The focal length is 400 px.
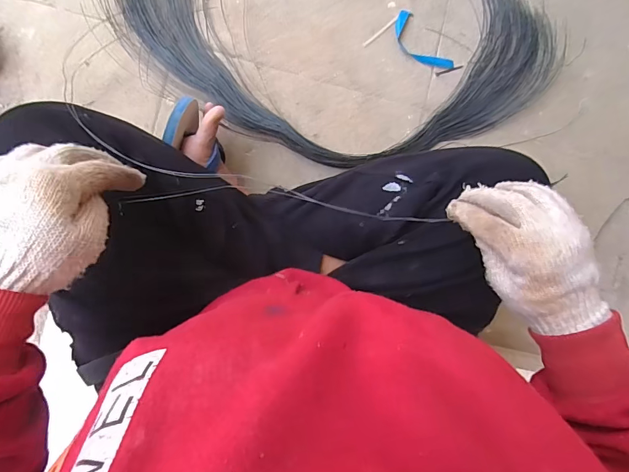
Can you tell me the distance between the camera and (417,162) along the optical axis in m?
0.457

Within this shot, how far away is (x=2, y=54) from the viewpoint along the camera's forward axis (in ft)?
1.818

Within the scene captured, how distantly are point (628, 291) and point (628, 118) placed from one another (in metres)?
0.289

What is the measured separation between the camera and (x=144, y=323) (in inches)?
16.90

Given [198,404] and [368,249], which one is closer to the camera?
[198,404]

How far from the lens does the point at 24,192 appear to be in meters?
0.258

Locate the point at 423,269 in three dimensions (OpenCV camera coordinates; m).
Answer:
(0.124, 0.037, 0.461)

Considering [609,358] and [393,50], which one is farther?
[393,50]

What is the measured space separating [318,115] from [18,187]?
1.423 ft

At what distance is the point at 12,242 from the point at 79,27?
45.2 centimetres

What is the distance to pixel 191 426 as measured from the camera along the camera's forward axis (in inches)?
7.06

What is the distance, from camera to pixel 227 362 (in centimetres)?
20.9

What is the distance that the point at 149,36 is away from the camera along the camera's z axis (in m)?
0.572

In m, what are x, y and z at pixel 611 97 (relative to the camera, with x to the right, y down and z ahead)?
(0.493, -0.229, 0.657)

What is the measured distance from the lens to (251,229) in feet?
1.556

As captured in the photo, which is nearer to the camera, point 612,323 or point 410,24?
point 612,323

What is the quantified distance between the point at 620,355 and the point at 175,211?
402 mm

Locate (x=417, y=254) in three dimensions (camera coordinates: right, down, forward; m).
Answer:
(0.118, 0.020, 0.459)

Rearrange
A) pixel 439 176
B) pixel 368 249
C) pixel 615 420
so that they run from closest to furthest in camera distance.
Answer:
pixel 615 420 → pixel 439 176 → pixel 368 249

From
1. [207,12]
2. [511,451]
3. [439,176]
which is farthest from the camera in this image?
[207,12]

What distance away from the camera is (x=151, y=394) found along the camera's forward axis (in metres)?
0.191

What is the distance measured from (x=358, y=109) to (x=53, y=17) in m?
0.459

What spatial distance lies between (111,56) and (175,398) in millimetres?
548
